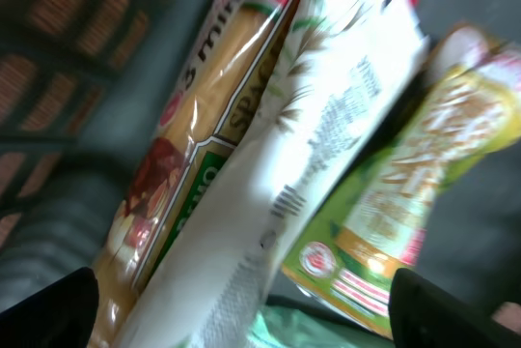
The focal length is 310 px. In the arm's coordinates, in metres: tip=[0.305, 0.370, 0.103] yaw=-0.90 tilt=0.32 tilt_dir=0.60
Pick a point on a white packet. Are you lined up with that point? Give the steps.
White packet: pixel (249, 243)
Spot straight below the gripper: (235, 277)
Gap right in the image ≈ 0.004 m
Gap up in the image ≈ 0.011 m
Image right, in the arm's axes = (cos(yaw), sin(yaw)) = (cos(-0.90), sin(-0.90)) = (0.622, -0.783)
Image up, in the arm's axes = (-sin(yaw), cos(yaw)) = (0.783, 0.622)
Move = gap right × image right + gap up × image up = 0.004 × (0.622, -0.783) + 0.011 × (0.783, 0.622) = (0.011, 0.004) m
Goal = tip + move = (0.305, 0.370) + (0.011, 0.004) = (0.316, 0.374) m
Distance to move = √(0.011² + 0.004²) = 0.012 m
Lined up (within 0.02 m)? 0.012 < 0.02, so yes
